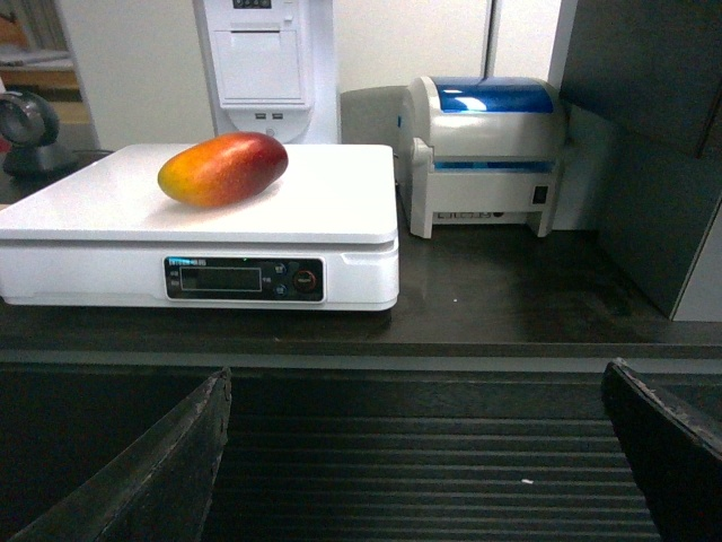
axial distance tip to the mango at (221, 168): 29.5 cm
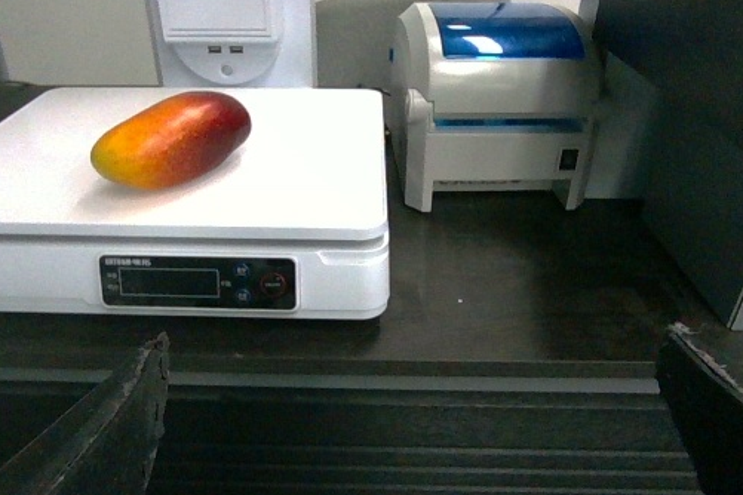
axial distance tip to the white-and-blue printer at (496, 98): 42.3 cm
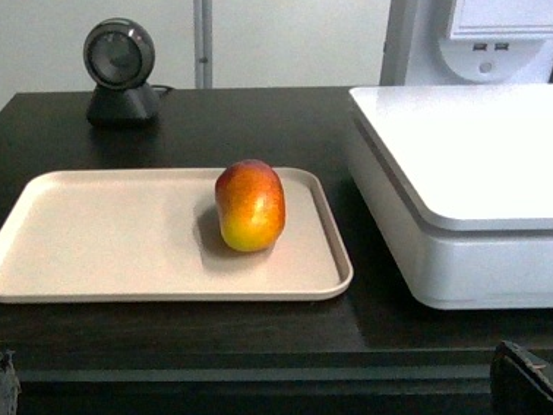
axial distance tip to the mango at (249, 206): 35.0 cm
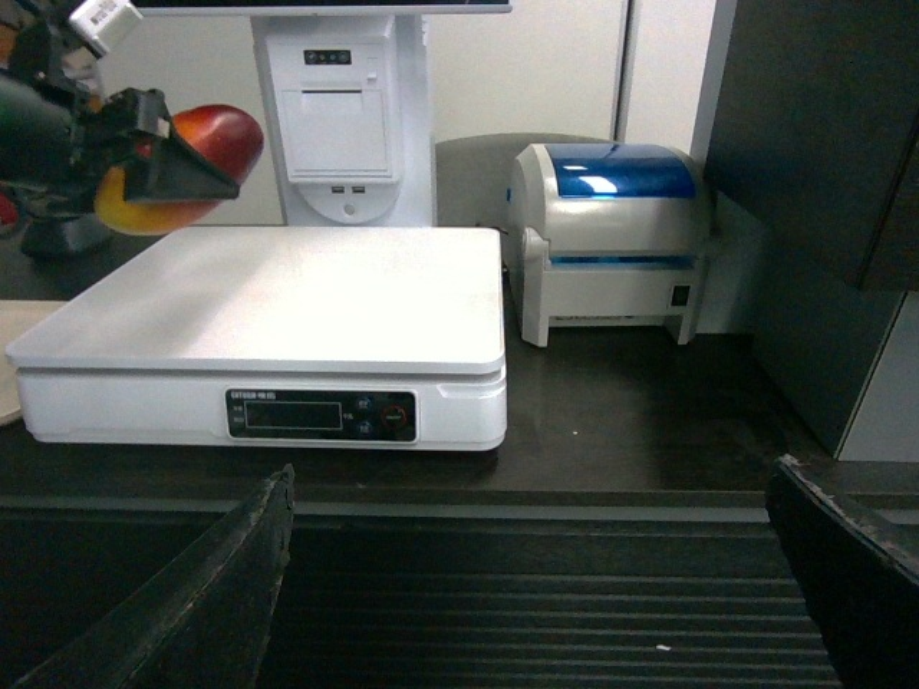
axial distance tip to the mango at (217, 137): 27.5 cm
